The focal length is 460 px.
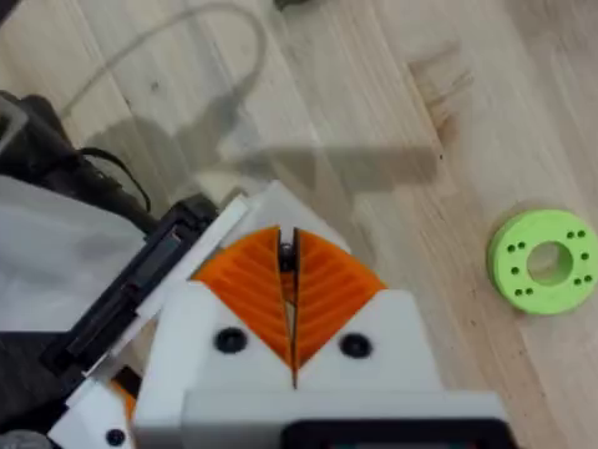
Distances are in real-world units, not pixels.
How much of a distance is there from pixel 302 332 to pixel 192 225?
0.098m

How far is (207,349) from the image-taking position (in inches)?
4.62

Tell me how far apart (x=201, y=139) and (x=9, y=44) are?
0.587 ft

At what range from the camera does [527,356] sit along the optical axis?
1.356ft

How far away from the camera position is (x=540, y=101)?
0.384 m

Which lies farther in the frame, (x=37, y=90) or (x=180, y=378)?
(x=37, y=90)

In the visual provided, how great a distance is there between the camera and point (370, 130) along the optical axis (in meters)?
0.386

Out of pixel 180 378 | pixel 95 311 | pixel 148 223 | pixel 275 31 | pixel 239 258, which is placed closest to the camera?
pixel 180 378

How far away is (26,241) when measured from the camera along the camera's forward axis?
0.510 ft

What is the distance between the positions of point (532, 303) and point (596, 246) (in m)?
0.069

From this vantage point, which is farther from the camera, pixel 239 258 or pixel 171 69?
pixel 171 69

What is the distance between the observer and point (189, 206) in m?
0.207

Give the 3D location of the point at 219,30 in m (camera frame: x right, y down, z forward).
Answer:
(-0.066, -0.161, 0.374)

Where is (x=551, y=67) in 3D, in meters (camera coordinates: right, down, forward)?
(0.208, -0.129, 0.381)

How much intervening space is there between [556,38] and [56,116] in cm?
42.2

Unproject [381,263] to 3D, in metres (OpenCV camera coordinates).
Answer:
(0.072, 0.034, 0.401)

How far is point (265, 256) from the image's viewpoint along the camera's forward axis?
0.162 meters

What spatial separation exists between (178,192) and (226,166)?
4.7cm

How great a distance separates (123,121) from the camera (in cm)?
38.3

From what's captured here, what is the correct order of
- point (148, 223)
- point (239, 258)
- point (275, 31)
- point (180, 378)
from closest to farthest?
point (180, 378) → point (239, 258) → point (148, 223) → point (275, 31)

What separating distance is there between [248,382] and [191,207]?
0.116 m

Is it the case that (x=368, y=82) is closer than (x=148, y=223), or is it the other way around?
(x=148, y=223)

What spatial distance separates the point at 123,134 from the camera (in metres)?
0.384
